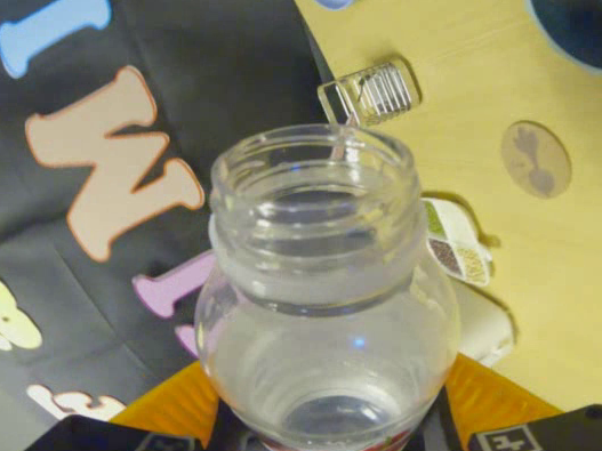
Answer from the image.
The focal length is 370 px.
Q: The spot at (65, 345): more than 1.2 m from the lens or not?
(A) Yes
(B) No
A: B
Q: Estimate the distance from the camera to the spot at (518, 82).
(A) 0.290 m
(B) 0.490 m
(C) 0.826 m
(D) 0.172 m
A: A
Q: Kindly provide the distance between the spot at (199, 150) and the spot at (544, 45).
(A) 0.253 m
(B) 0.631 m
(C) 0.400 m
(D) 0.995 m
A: B
